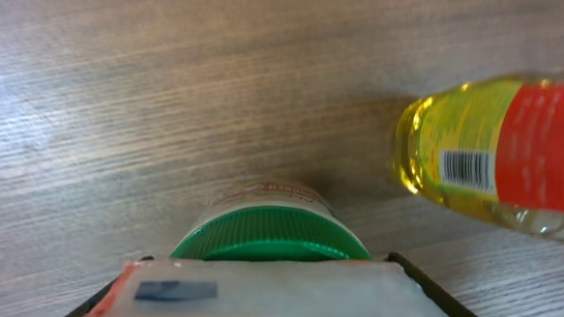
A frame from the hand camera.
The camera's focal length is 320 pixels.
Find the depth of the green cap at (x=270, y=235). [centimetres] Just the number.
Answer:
8.2
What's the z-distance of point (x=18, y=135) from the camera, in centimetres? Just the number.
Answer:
16.5
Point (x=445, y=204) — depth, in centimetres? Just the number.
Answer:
16.2
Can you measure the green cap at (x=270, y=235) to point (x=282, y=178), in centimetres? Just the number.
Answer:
10.3
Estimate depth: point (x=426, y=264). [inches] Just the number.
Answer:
7.9
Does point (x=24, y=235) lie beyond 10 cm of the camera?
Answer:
Yes.
